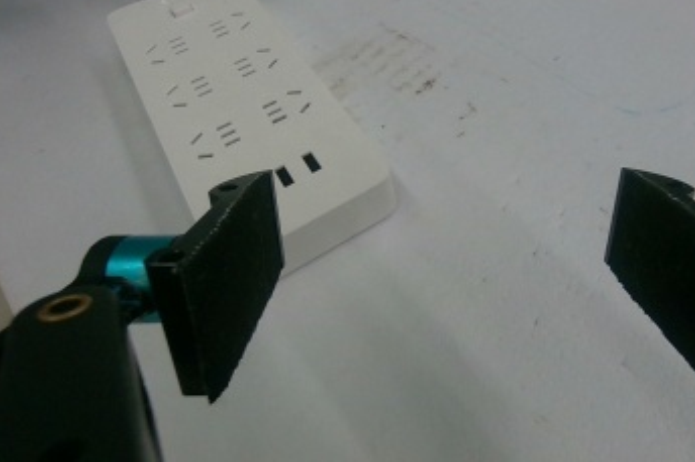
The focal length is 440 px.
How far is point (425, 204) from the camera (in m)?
0.22
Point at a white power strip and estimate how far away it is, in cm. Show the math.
Position in the image: (247, 116)
Edge pixels: (169, 160), (315, 77)
Apparent size = √((315 − 169)² + (160 − 77)²) = 168 px
Actual size ≈ 8.3 cm
Distance = focal length × actual size / apparent size = 440 × 8.3 / 168 = 21.7 cm
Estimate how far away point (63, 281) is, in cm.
21.1
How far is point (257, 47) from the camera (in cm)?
24.9
